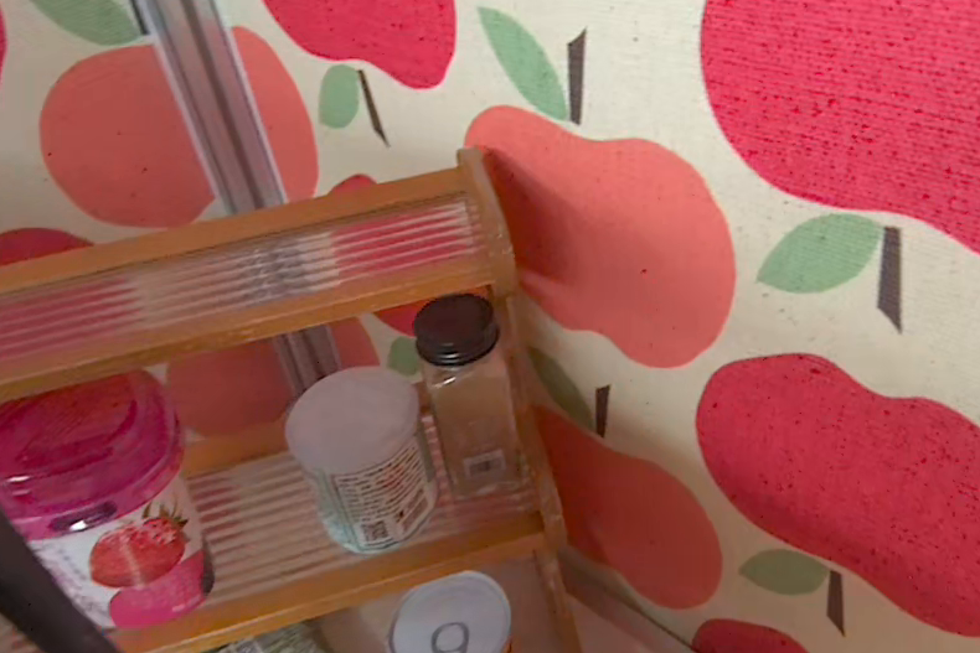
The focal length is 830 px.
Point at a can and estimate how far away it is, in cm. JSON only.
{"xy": [453, 628], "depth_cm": 50.8}
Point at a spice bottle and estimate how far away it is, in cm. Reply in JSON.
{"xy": [462, 354], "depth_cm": 42.5}
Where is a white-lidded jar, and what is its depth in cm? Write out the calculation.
Location: (354, 436)
Endpoints: (304, 471), (425, 448)
Size in pixels = √((425 − 304)² + (471 − 448)²) = 123 px
Physical size ≈ 6.1 cm
Depth = focal length × physical size ÷ size in pixels = 830 × 6.1 ÷ 123 = 41.2 cm
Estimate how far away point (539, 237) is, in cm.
49.5
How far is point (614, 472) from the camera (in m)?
0.56
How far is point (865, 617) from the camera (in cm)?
47.3
